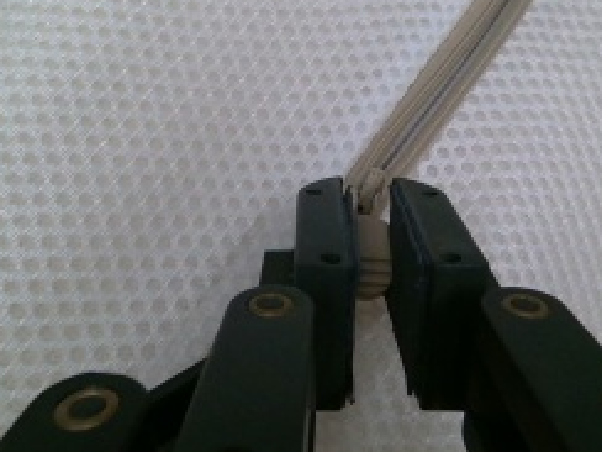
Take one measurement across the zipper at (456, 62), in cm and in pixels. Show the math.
Real size ≈ 1.2 cm
Endpoints: (438, 49), (478, 78)
Apparent size = √((478 - 438)² + (78 - 49)²) = 49 px
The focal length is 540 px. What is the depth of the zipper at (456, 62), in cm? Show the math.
Depth = focal length · real size / apparent size = 540 · 1.2 / 49 = 13.2 cm
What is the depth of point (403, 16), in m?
0.135
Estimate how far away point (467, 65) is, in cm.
13.4
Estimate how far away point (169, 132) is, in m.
0.123
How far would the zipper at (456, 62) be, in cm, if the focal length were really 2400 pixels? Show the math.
Depth = focal length · real size / apparent size = 2400 · 1.2 / 49 = 58.8 cm
